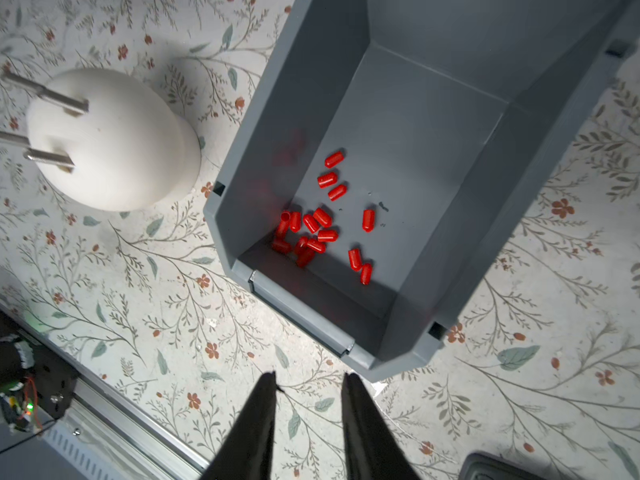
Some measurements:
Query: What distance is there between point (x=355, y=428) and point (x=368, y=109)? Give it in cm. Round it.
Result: Estimated: 24 cm.
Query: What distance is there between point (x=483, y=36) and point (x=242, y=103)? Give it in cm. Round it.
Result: Estimated: 21 cm.
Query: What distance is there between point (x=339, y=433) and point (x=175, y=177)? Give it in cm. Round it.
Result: Estimated: 29 cm.
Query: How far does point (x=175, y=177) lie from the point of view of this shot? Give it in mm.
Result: The camera is 262 mm from point (x=175, y=177).
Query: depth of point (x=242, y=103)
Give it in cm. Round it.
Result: It's 28 cm away.
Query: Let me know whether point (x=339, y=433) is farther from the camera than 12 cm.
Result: yes
